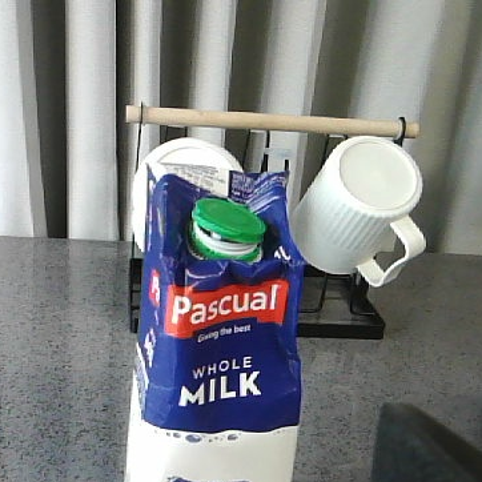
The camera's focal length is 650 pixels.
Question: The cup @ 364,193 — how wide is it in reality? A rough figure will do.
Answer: 10 cm

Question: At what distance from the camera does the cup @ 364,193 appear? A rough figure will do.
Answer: 49 cm

